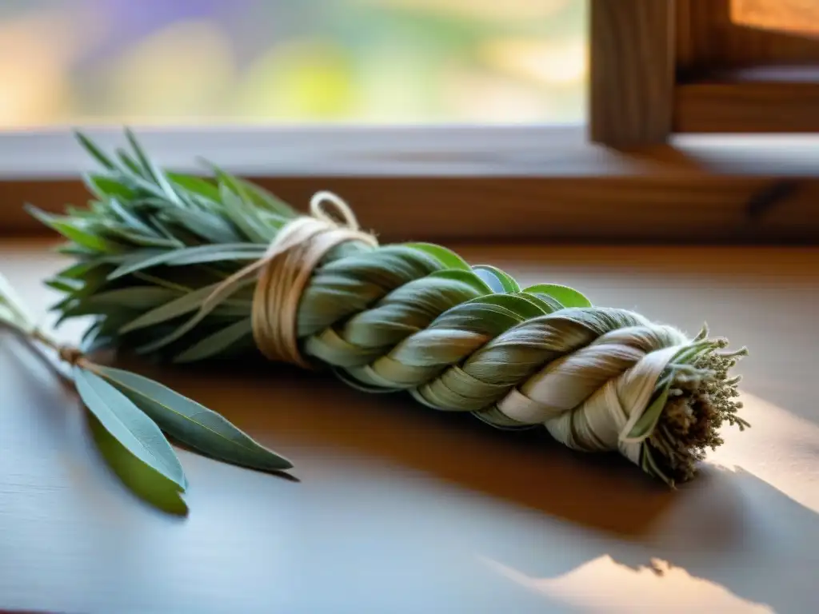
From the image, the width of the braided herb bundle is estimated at 3.7 centimeters.
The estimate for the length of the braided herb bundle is 18.3 centimeters.
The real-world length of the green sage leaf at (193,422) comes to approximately 5.2 centimeters.
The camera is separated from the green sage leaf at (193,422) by 35.3 centimeters.
